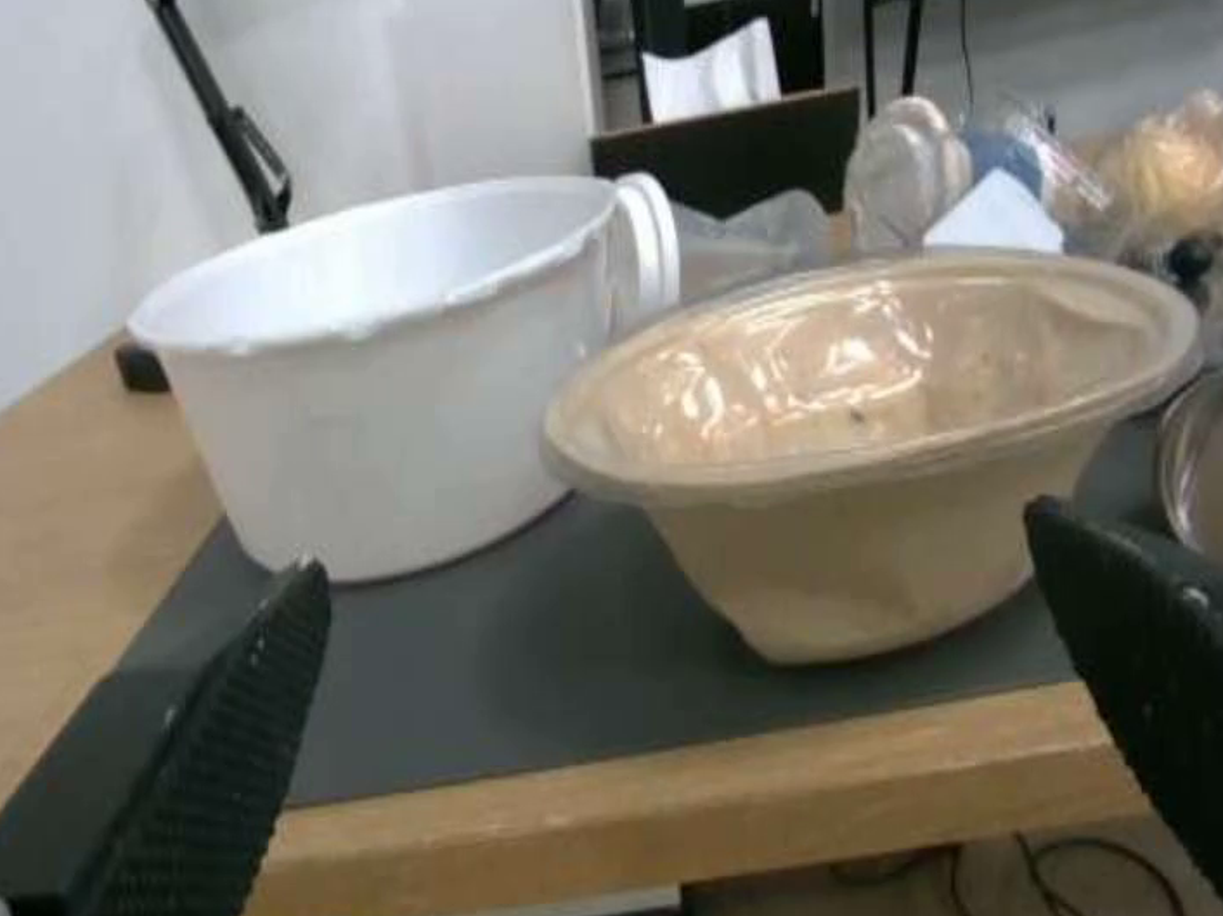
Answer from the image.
Q1. Grasp planning: width of the tan bowl at (742, 433)?
A1. 6.2 inches

Q2. Tell me how far into the scene the tan bowl at (742, 433) sits, measured from the camera.
A2. 12.1 inches

